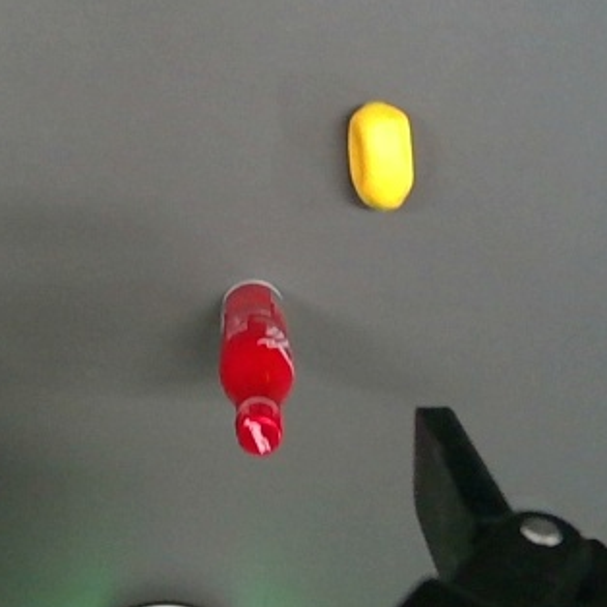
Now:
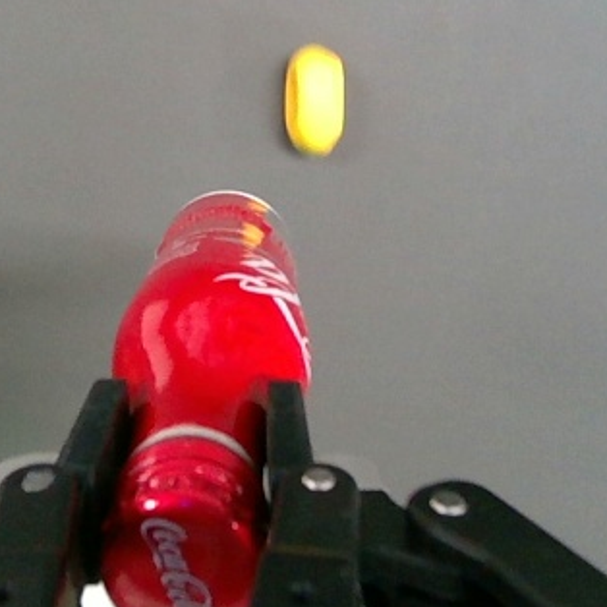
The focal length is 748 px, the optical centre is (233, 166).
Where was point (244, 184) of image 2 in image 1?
[315, 244]
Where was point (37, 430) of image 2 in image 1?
[128, 500]
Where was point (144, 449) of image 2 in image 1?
moved
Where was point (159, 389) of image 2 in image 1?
moved
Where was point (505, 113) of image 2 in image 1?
[581, 143]
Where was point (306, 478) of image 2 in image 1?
on the gripper
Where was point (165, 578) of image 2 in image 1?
moved
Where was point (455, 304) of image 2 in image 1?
[541, 341]
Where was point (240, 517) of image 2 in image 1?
moved
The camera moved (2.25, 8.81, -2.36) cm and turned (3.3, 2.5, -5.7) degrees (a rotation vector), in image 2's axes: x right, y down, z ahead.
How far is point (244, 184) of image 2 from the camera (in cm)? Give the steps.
Match in image 1: (315, 244)
Lens distortion: small
Without the rotation = (315, 244) rotated by (-3.3, -2.5, 5.7) degrees = (272, 294)
Disparity in y = 294 - 184 = 110 px
Pixels from centre = 294 - 166 = 128 px
Depth = (focal length * move down - pixels from centre * move ahead) / disparity = (748 * 8.81 - 128 * (-2.36)) / 110 = (6589.88 - (-302.08)) / 110 = 6891.96 / 110 = 62.7 cm
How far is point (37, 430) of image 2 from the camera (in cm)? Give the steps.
Match in image 1: (128, 500)
Lens distortion: small
Without the rotation = (128, 500) rotated by (-3.3, -2.5, 5.7) degrees = (55, 542)
Disparity in y = 542 - 430 = 112 px
Pixels from centre = 542 - 166 = 376 px
Depth = (focal length * move down - pixels from centre * move ahead) / disparity = (748 * 8.81 - 376 * (-2.36)) / 112 = (6589.88 - (-887.36)) / 112 = 7477.24 / 112 = 66.8 cm
